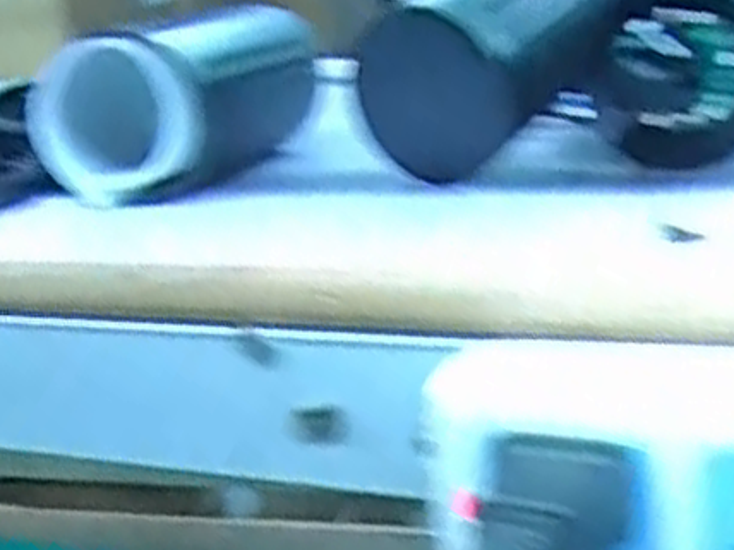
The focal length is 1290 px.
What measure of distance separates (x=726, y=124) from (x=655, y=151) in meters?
0.021

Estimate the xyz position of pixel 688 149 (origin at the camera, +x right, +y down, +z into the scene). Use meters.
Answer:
(0.093, -0.036, 0.383)

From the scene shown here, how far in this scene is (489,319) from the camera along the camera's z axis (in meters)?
0.283

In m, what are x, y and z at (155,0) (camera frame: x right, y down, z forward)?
(-0.330, -0.428, 1.991)

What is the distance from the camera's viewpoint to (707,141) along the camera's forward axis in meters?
0.381

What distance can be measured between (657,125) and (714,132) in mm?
16

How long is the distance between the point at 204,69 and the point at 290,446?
5.25 inches

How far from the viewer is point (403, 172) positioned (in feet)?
1.302

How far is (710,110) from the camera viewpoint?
37.5cm

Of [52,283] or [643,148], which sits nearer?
[52,283]

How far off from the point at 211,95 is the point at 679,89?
0.139 metres

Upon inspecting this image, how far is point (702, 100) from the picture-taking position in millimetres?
377

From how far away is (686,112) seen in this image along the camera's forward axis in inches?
14.87

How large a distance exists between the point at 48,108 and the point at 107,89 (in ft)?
0.062

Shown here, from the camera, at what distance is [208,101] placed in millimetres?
396

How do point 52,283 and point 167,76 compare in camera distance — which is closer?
point 52,283

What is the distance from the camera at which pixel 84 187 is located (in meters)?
0.397

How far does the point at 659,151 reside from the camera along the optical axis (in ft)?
1.256

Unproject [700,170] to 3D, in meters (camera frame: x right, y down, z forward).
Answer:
(0.097, -0.030, 0.385)
